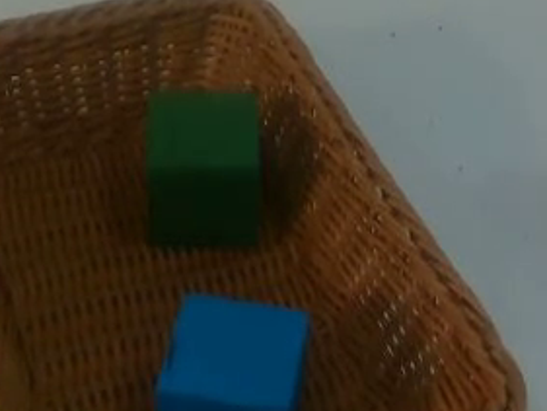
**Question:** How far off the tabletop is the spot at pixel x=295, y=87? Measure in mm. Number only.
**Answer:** 58

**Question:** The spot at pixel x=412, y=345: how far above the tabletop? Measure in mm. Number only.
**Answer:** 36

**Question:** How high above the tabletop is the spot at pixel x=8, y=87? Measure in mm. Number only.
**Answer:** 44

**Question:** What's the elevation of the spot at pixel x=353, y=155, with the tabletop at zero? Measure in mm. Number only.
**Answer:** 63

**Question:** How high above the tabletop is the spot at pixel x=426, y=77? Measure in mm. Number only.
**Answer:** 0

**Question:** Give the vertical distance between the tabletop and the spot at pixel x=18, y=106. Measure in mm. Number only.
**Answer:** 33

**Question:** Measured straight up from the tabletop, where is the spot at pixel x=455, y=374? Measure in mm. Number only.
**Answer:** 49

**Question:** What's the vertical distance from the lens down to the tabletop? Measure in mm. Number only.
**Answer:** 392

